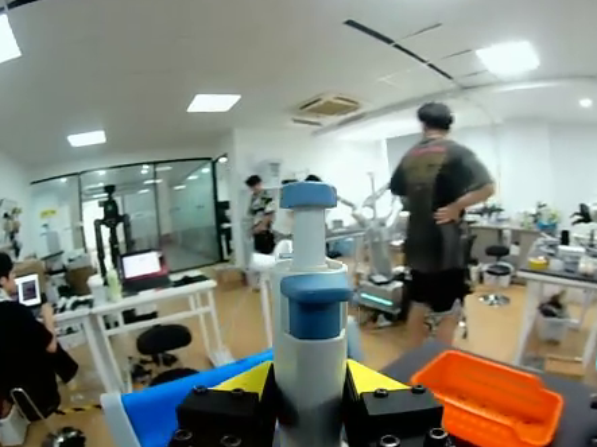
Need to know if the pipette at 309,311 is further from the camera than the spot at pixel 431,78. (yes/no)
No.
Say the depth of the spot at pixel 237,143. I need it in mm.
Roughly 4781 mm.
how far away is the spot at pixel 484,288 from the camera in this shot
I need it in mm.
Roughly 2906 mm.
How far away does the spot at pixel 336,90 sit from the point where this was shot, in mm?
Roughly 3497 mm.
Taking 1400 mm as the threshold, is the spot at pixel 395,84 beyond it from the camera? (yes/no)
Yes.
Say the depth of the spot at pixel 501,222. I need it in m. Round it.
Roughly 3.57 m.
